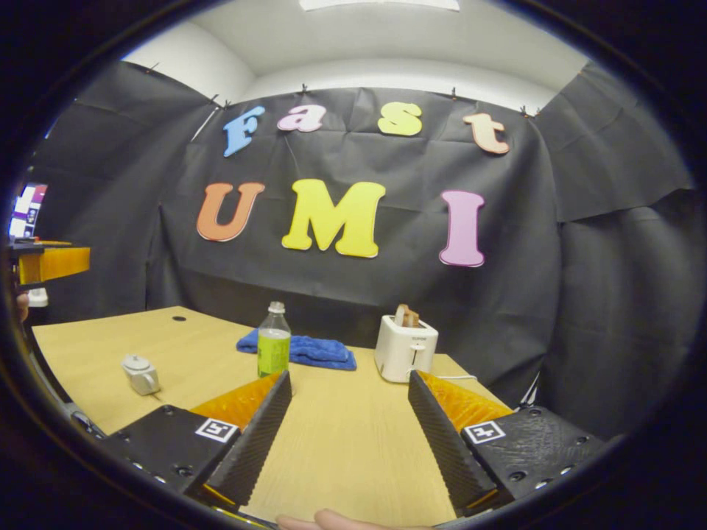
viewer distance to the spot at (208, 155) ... 990mm.
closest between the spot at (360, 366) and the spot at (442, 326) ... The spot at (360, 366).
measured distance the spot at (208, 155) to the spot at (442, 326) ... 1464mm.
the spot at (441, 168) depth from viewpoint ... 807mm.
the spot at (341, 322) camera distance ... 768mm.
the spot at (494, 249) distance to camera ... 704mm.
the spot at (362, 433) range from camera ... 293mm.
